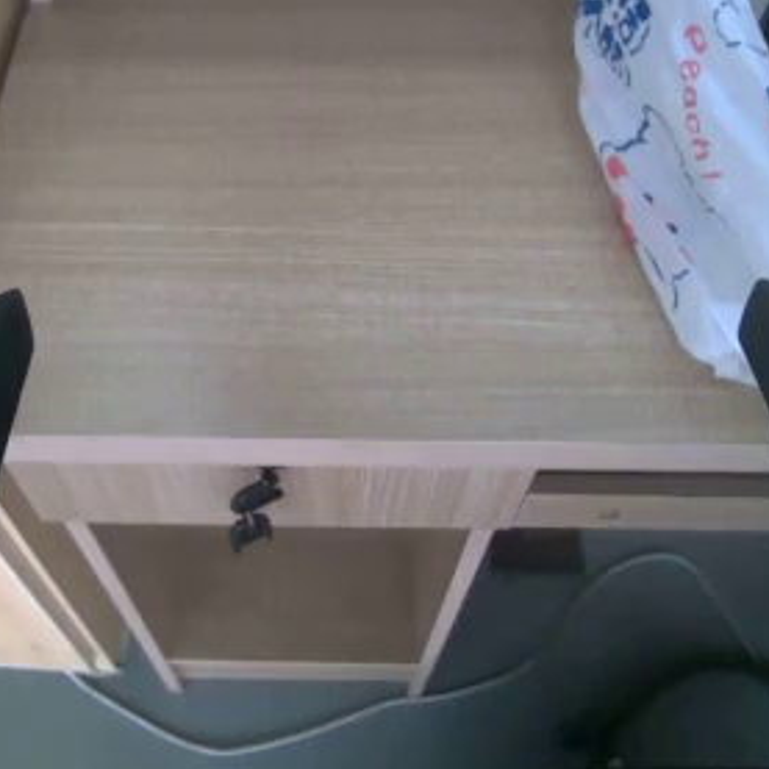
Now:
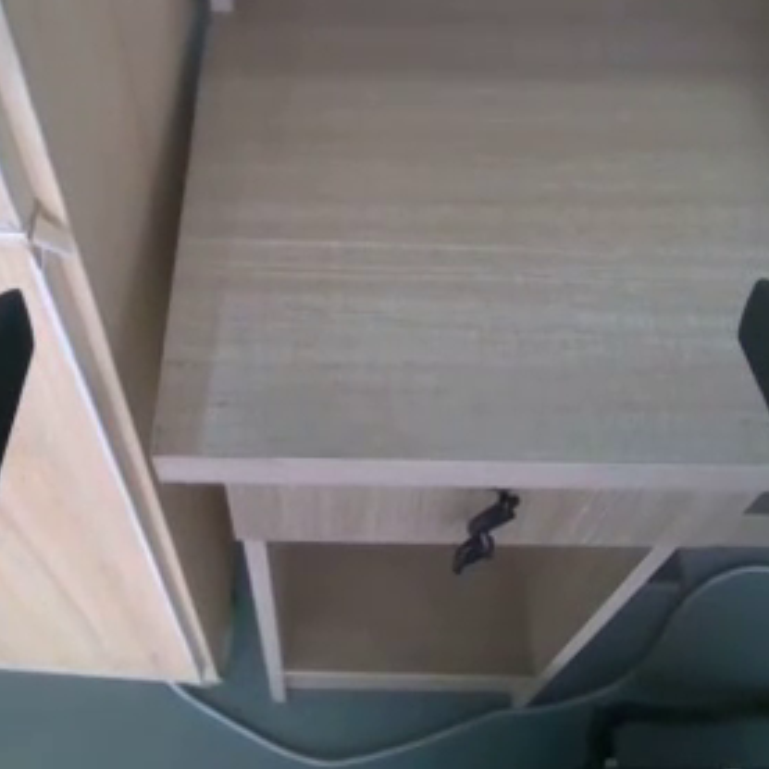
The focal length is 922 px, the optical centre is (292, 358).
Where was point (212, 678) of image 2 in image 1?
[106, 668]
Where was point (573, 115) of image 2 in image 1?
[370, 100]
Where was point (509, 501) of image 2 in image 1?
[270, 478]
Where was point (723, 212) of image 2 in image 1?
[503, 194]
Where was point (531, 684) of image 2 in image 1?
[418, 671]
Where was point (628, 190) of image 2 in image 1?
[412, 173]
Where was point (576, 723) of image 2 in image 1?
[467, 711]
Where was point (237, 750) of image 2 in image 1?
[129, 740]
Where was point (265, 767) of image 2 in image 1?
[156, 756]
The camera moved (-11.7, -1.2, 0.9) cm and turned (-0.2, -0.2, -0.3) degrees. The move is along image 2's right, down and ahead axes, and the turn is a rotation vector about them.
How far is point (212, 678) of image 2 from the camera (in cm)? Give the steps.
In image 1: (106, 668)
Lens distortion: small
With the camera's turn undone = (106, 668) rotated by (0.2, 0.2, 0.3) degrees = (108, 663)
Disparity in x = 108 - 212 = -104 px
Pixels from centre = 108 - 292 = -184 px
Depth = (focal length * move right - pixels from centre * move ahead) / disparity = (922 * (-11.7) - (-184) * 0.9) / (-104) = (-10787.4 - (-165.6)) / (-104) = -10621.8 / (-104) = 102.1 cm
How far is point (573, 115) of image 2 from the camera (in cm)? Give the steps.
In image 1: (370, 100)
Lens distortion: small
With the camera's turn undone = (370, 100) rotated by (0.2, 0.2, 0.3) degrees = (375, 97)
Disparity in x = 375 - 573 = -198 px
Pixels from centre = 375 - 292 = 83 px
Depth = (focal length * move right - pixels from centre * move ahead) / disparity = (922 * (-11.7) - 83 * 0.9) / (-198) = (-10787.4 - 74.7) / (-198) = -10862.1 / (-198) = 54.9 cm
